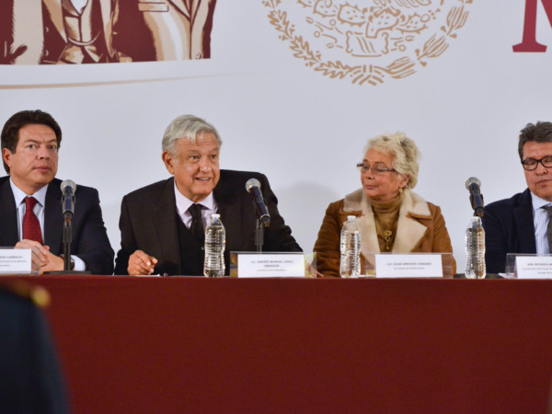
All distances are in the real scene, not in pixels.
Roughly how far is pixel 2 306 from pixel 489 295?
3.32 m

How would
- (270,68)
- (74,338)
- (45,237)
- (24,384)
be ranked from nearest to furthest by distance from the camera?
(24,384)
(74,338)
(45,237)
(270,68)

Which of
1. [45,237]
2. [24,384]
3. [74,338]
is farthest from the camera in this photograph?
[45,237]

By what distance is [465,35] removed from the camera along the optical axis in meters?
8.22

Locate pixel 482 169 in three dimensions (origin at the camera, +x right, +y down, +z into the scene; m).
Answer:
(1.09, -0.20, 8.26)

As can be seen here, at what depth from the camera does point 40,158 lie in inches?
292

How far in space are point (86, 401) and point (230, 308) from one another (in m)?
0.52

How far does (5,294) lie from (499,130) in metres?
6.78

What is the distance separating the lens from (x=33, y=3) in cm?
816

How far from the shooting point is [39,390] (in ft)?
5.58

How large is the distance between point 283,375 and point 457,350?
1.79ft

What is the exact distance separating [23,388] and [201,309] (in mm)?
3191

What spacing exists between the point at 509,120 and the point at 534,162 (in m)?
0.99

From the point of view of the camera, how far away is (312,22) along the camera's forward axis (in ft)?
26.9

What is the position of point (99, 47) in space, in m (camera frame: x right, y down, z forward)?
(-0.93, -0.84, 8.23)

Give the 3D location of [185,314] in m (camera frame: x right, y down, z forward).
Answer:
(-0.28, 0.33, 4.86)

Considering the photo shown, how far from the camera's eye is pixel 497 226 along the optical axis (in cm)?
710

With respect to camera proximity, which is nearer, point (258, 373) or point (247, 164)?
point (258, 373)

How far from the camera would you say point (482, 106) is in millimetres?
8272

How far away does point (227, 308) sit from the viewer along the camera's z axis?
4.86 meters

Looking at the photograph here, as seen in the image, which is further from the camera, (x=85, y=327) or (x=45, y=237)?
(x=45, y=237)

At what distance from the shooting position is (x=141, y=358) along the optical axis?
15.9ft
